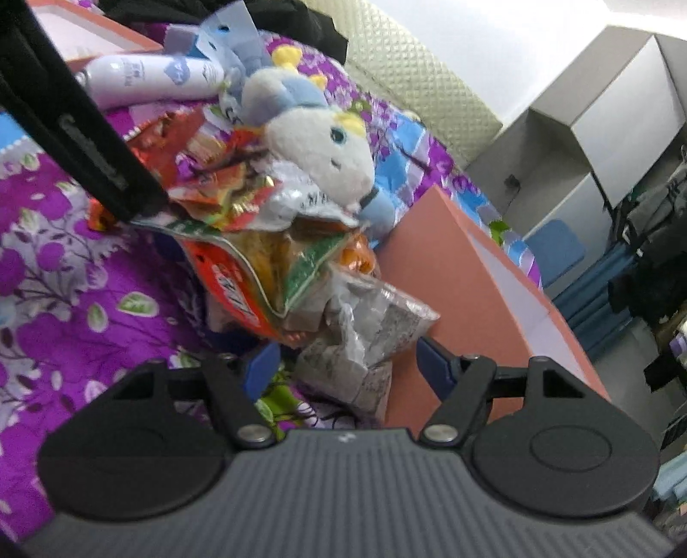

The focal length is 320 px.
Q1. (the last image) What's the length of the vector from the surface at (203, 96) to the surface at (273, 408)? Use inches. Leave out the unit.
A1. 15.5

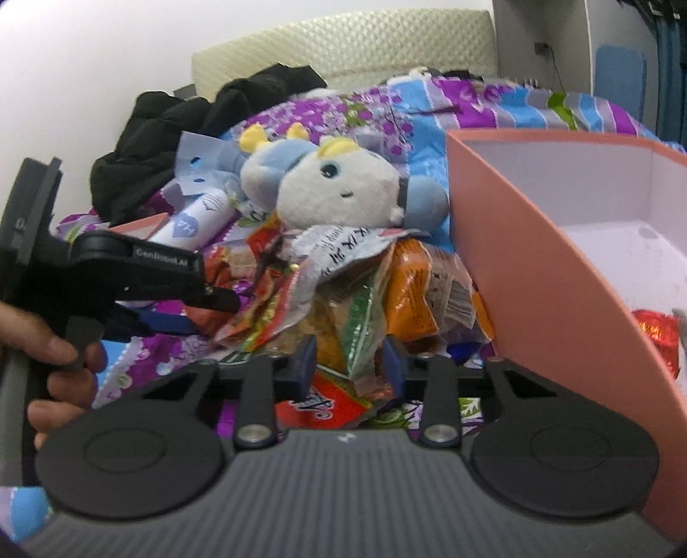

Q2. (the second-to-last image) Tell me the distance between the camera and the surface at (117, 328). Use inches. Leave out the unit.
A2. 5.0

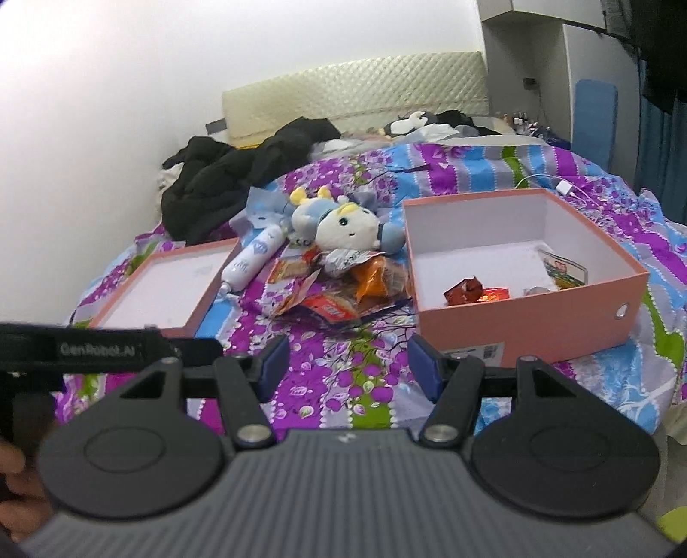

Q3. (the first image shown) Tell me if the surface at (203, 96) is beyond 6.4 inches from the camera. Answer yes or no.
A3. yes

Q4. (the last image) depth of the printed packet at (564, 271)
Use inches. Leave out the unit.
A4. 13.8

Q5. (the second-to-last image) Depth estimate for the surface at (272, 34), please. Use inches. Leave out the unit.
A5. 56.8

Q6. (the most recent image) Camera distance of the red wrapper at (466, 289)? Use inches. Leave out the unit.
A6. 18.7

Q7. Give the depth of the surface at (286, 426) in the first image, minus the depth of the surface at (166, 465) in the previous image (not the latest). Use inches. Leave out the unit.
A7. 4.3

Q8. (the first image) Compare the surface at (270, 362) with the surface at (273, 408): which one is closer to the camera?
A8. surface at (270, 362)

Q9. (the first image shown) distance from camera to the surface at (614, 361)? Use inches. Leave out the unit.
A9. 62.1

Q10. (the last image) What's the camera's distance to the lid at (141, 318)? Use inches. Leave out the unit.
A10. 23.4

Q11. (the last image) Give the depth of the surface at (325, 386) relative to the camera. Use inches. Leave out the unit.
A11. 15.3

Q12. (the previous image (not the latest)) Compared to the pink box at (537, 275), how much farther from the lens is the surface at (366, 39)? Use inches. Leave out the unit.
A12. 52.9

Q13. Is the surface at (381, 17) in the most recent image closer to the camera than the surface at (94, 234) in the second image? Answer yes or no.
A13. no

